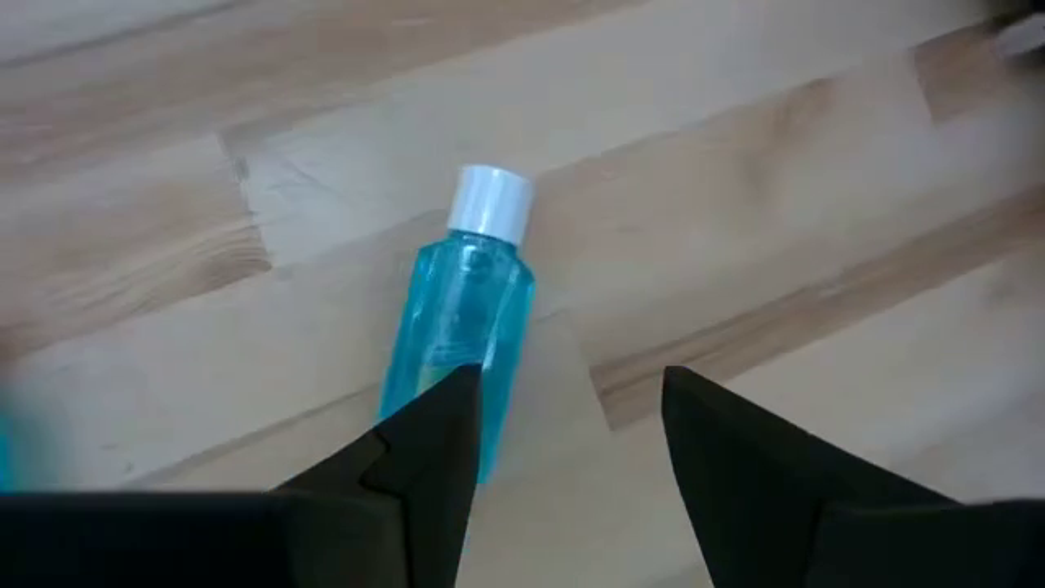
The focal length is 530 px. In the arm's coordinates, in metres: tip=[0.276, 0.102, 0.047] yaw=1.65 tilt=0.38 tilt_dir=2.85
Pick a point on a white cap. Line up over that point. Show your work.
White cap: pixel (495, 190)
Spot straight below the gripper: (528, 352)
Error right in the image ≈ -0.012 m
Error up in the image ≈ 0.048 m
Image right, in the arm's axes = (cos(yaw), sin(yaw)) = (cos(1.65), sin(1.65)) = (-0.079, 0.997)
Image up, in the arm's axes = (-sin(yaw), cos(yaw)) = (-0.997, -0.079)
Move = error right × image right + error up × image up = -0.012 × (-0.079, 0.997) + 0.048 × (-0.997, -0.079) = (-0.047, -0.016) m
Target = tip + move = (0.276, 0.102) + (-0.047, -0.016) = (0.229, 0.086) m
Distance to move = √((-0.047)² + (-0.016)²) = 0.050 m
Lined up to begin with (within 0.02 m)? 0.050 ≥ 0.02, so no
